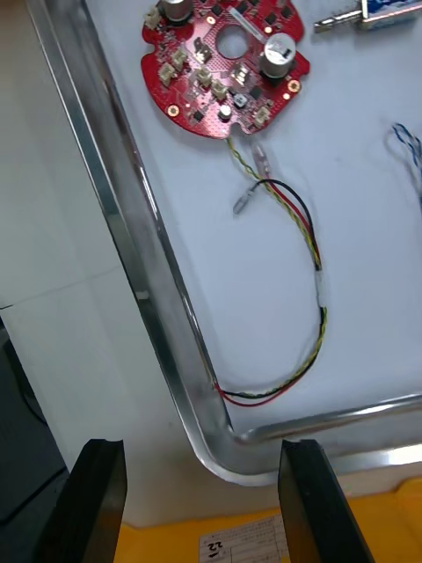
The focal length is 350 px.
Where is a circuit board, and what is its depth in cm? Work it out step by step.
Location: (186, 73)
Edges: (141, 69), (309, 69)
Size in the image = 309 - 141 = 168 px
Actual size ≈ 9.3 cm
Depth = focal length × actual size / size in the image = 350 × 9.3 / 168 = 19.4 cm
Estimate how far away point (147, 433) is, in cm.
26.6
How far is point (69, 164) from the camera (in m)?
0.228
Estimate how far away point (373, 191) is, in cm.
20.2
